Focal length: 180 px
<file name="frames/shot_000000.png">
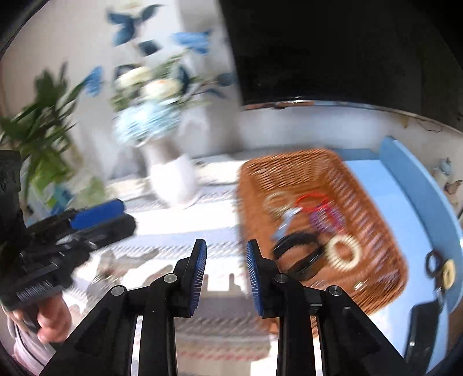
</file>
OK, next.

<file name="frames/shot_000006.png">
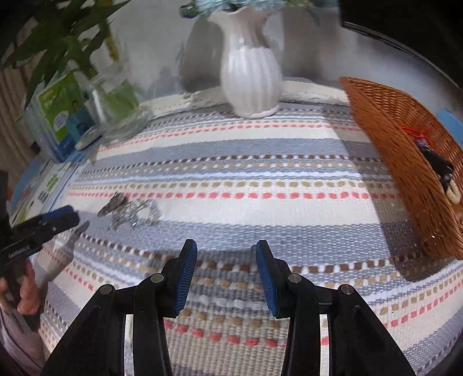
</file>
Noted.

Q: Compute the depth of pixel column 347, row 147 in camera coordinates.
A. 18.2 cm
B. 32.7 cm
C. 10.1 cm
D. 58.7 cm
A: A.
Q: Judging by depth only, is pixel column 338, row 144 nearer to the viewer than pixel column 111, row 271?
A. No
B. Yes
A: A.
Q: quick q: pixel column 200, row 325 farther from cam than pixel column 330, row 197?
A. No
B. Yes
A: A.
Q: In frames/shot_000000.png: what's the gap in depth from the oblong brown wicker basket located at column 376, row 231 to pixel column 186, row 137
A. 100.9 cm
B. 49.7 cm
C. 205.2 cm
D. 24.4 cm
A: D.
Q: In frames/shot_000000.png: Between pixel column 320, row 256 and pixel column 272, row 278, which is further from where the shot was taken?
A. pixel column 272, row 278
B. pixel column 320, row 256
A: B.
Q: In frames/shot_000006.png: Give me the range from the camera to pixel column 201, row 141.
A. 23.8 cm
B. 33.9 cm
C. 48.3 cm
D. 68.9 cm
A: A.
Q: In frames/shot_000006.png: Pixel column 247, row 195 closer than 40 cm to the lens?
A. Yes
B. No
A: A.
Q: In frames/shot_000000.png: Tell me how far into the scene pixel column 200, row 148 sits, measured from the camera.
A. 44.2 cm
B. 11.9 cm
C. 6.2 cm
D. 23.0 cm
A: A.
